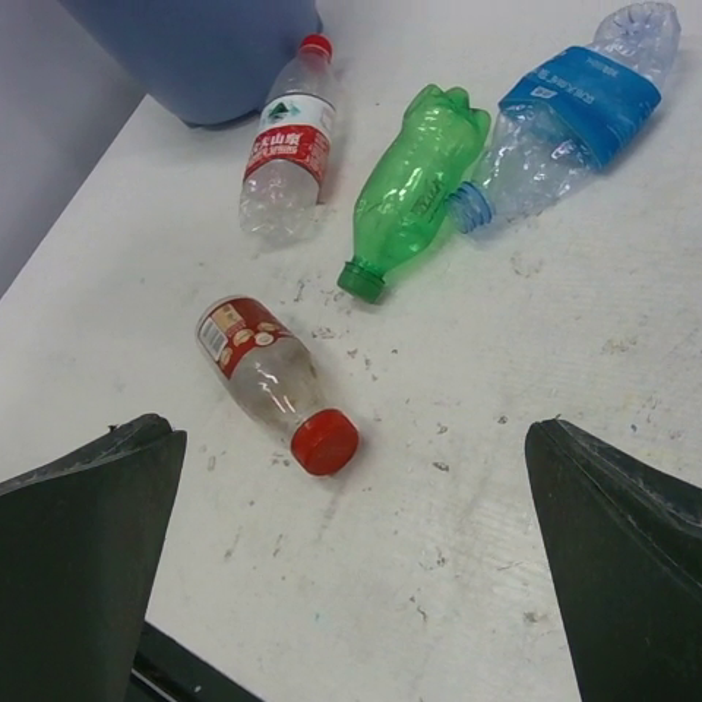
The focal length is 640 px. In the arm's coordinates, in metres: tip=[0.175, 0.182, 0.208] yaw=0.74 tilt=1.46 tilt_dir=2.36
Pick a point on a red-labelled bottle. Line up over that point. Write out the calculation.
Red-labelled bottle: pixel (258, 354)
Spot straight below the gripper: (549, 598)
Offset right in the picture ≈ -0.151 m
Offset up in the picture ≈ 0.155 m
Picture right, in the arm's axes = (cos(yaw), sin(yaw)) = (cos(0.74), sin(0.74)) = (0.738, 0.674)
Picture up, in the arm's axes = (-sin(yaw), cos(yaw)) = (-0.674, 0.738)
Move = offset right · picture right + offset up · picture up = -0.151 · (0.738, 0.674) + 0.155 · (-0.674, 0.738) = (-0.216, 0.013) m
Goal = tip + move = (0.175, 0.182) + (-0.216, 0.013) = (-0.041, 0.195) m
Distance to move = √((-0.216)² + 0.013²) = 0.216 m
Lined up before moving (within 0.02 m)? 0.216 ≥ 0.02, so no
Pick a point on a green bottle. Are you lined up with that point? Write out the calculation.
Green bottle: pixel (430, 154)
Spot straight below the gripper: (549, 598)
Offset right in the picture ≈ -0.024 m
Offset up in the picture ≈ 0.282 m
Picture right, in the arm's axes = (cos(yaw), sin(yaw)) = (cos(0.74), sin(0.74)) = (0.738, 0.674)
Picture up, in the arm's axes = (-sin(yaw), cos(yaw)) = (-0.674, 0.738)
Move = offset right · picture right + offset up · picture up = -0.024 · (0.738, 0.674) + 0.282 · (-0.674, 0.738) = (-0.208, 0.192) m
Goal = tip + move = (0.175, 0.182) + (-0.208, 0.192) = (-0.033, 0.374) m
Distance to move = √((-0.208)² + 0.192²) = 0.283 m
Lined up (within 0.02 m)? 0.283 ≥ 0.02, so no
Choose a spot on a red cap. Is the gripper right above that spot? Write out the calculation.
Red cap: pixel (323, 439)
Spot straight below the gripper: (549, 598)
Offset right in the picture ≈ -0.109 m
Offset up in the picture ≈ 0.093 m
Picture right, in the arm's axes = (cos(yaw), sin(yaw)) = (cos(0.74), sin(0.74)) = (0.738, 0.674)
Picture up, in the arm's axes = (-sin(yaw), cos(yaw)) = (-0.674, 0.738)
Move = offset right · picture right + offset up · picture up = -0.109 · (0.738, 0.674) + 0.093 · (-0.674, 0.738) = (-0.143, -0.005) m
Goal = tip + move = (0.175, 0.182) + (-0.143, -0.005) = (0.032, 0.177) m
Distance to move = √((-0.143)² + (-0.005)²) = 0.143 m
Lined up (within 0.02 m)? 0.143 ≥ 0.02, so no
